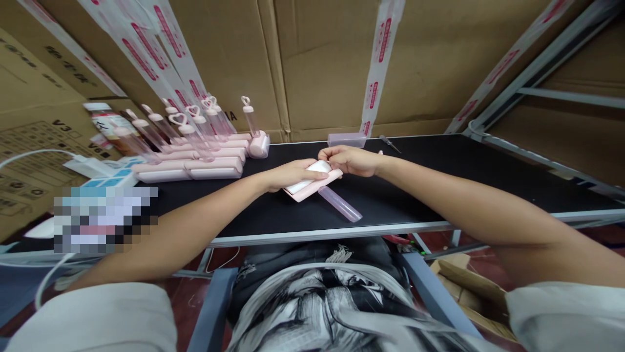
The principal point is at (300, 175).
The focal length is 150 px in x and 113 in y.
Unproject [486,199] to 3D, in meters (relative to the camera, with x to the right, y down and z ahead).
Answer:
(0.260, 0.045, 0.216)

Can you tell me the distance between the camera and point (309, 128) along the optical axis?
0.494 meters

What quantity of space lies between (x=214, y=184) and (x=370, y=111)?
521 millimetres

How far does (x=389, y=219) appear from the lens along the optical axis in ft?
0.990

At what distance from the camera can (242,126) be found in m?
0.467

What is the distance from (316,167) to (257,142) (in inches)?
8.40

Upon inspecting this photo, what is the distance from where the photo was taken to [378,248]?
0.454 meters

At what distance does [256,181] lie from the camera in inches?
10.04

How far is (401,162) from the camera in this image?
256 millimetres

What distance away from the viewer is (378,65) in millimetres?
367

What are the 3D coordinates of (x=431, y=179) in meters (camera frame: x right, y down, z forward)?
(0.205, 0.009, 0.241)

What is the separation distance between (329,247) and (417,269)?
0.217 m

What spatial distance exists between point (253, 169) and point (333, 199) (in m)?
0.299

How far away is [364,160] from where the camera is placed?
0.266 meters

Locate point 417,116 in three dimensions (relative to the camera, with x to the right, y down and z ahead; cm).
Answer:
(37.7, -24.5, 49.2)

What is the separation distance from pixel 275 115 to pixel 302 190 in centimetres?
32.0

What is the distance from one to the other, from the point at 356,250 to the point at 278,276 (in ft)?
0.722

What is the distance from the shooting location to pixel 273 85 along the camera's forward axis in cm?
38.7
